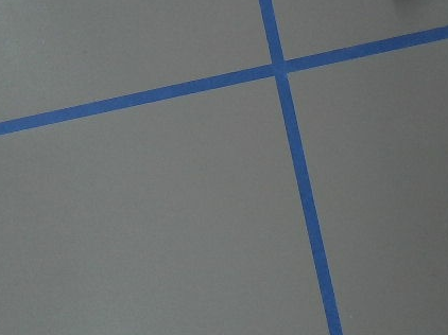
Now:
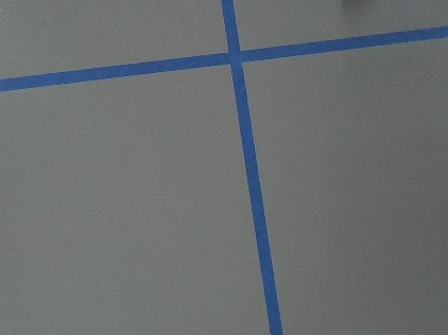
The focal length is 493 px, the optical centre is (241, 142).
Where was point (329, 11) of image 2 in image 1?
[379, 8]
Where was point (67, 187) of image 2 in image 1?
[121, 213]
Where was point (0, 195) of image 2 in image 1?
[59, 225]
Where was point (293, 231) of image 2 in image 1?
[352, 247]
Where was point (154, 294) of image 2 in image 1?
[213, 316]
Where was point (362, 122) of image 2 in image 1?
[422, 127]
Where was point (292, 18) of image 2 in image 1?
[338, 20]
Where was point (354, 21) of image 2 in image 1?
[407, 17]
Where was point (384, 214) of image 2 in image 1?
out of view
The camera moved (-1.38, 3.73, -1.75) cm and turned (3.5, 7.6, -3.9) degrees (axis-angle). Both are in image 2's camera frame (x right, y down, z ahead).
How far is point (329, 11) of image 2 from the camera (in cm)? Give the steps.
Match in image 1: (379, 8)
Lens distortion: small
Corrected for the turn = (379, 8) rotated by (-3.5, -7.6, 3.9) degrees = (317, 50)
Parallax in y = 50 - 11 = 39 px
Pixels from centre = 50 - 142 = -92 px
Depth = (focal length * move down - pixels from centre * move ahead) / parallax = (493 * 3.73 - (-92) * (-1.75)) / 39 = (1838.89 - 161) / 39 = 1677.89 / 39 = 43.0 cm
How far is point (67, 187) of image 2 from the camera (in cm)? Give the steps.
Match in image 1: (121, 213)
Lens distortion: small
Corrected for the turn = (121, 213) rotated by (-3.5, -7.6, 3.9) degrees = (41, 237)
Parallax in y = 237 - 187 = 50 px
Pixels from centre = 237 - 142 = 95 px
Depth = (focal length * move down - pixels from centre * move ahead) / parallax = (493 * 3.73 - 95 * (-1.75)) / 50 = (1838.89 - (-166.25)) / 50 = 2005.14 / 50 = 40.1 cm
